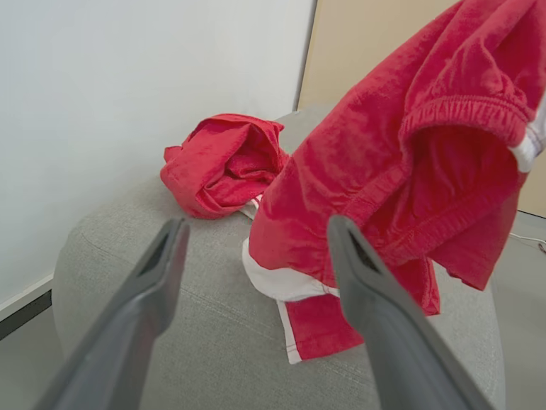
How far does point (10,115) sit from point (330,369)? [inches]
23.1 inches
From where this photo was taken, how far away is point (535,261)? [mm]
1162 millimetres
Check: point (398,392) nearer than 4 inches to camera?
yep
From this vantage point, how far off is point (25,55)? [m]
0.504 metres
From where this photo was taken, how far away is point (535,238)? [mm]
1274 millimetres
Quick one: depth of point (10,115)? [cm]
51.3 centimetres
